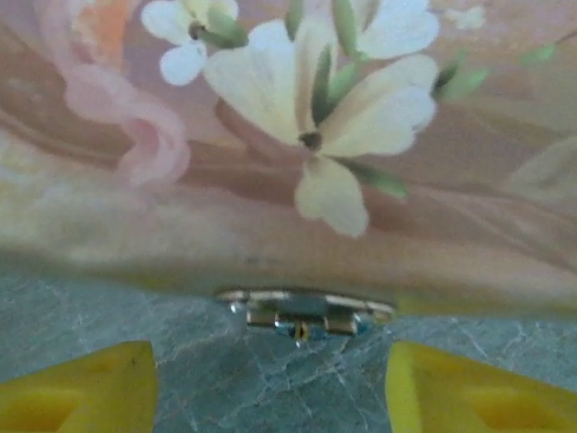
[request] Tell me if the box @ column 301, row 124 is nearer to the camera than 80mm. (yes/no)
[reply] yes
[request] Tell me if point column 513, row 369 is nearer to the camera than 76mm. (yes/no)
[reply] no
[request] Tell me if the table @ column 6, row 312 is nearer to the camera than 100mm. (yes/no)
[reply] no
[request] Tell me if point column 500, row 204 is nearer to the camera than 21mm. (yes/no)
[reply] no
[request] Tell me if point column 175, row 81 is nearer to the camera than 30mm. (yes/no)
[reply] no
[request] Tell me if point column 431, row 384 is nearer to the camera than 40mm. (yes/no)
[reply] no
